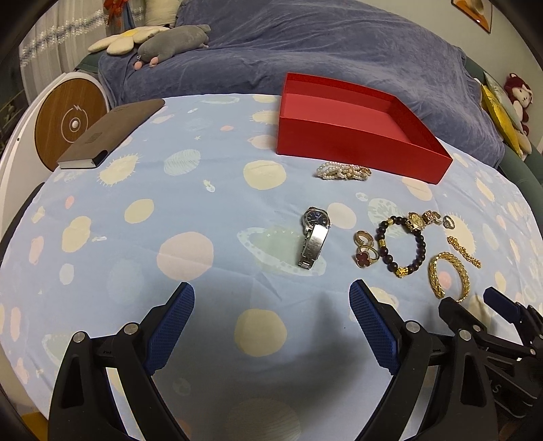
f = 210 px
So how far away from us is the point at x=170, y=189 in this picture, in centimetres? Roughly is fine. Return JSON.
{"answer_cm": 20}

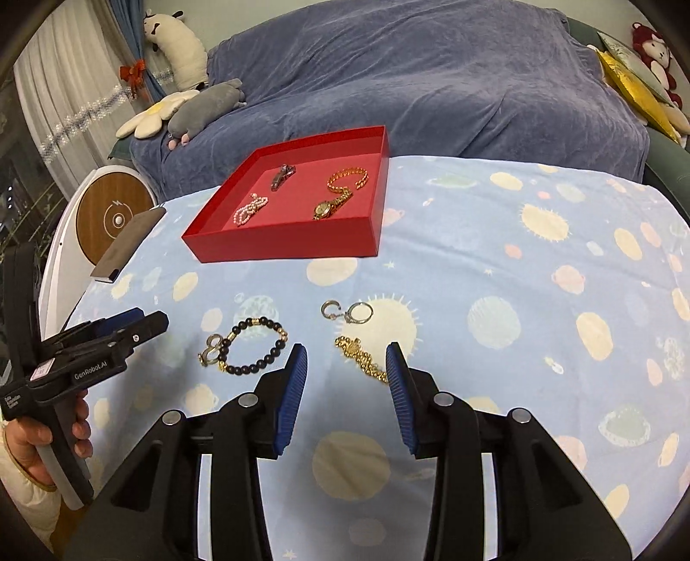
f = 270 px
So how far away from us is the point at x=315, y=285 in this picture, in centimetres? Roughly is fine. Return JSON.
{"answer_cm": 25}

